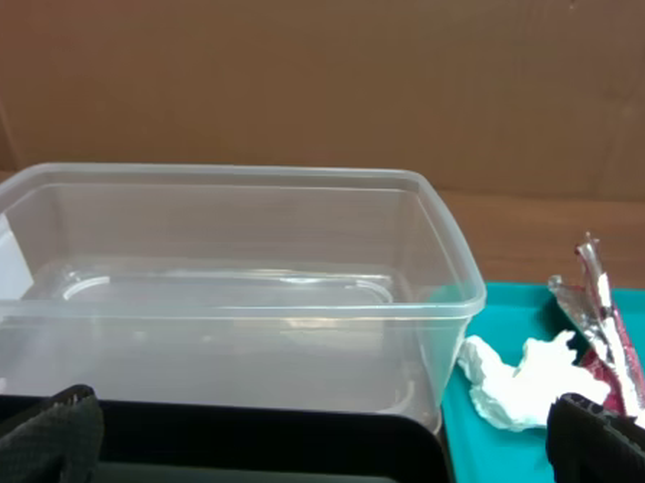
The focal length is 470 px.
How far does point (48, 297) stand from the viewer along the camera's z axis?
0.369 m

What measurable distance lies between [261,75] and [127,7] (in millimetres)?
164

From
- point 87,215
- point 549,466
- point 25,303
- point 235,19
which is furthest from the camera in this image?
point 235,19

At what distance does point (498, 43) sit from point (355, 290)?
33.5 cm

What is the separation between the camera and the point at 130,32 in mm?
540

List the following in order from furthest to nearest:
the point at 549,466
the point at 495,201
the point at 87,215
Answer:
the point at 495,201
the point at 87,215
the point at 549,466

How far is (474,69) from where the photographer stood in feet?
1.769

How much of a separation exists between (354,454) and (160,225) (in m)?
0.248

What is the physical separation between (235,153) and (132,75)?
0.496ft

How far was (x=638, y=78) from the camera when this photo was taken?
53.4 centimetres

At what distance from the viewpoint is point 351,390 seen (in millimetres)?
248

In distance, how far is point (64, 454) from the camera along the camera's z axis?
0.270ft

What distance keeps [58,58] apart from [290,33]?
281mm

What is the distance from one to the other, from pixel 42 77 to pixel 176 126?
16.8 cm

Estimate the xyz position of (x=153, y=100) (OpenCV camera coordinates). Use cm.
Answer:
(-20.7, -17.3, 57.8)

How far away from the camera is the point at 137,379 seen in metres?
0.243

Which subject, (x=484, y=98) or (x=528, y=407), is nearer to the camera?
(x=528, y=407)

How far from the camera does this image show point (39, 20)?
540mm

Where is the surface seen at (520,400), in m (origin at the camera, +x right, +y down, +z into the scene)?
(0.119, 0.096, 0.279)

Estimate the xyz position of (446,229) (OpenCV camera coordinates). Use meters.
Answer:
(0.079, -0.007, 0.298)

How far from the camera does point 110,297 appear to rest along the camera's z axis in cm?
38.7

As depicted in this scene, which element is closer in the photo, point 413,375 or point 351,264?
point 413,375

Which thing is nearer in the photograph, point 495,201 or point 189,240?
point 189,240
